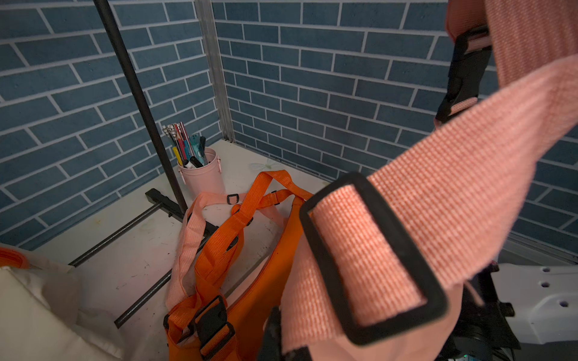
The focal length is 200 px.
Operator: Depth estimate for the point at (60, 173), please.
(a) 18.5 inches
(b) 36.3 inches
Robot: (a) 18.5 inches
Operator: How far is the strap at (438, 187) from me, looking through this camera?
(a) 0.6 inches
(b) 1.2 inches
(c) 2.4 inches
Robot: (c) 2.4 inches
Operator: Tell me how far into the scene the point at (209, 107) sits, measured from the camera.
(a) 29.2 inches
(b) 13.4 inches
Robot: (a) 29.2 inches
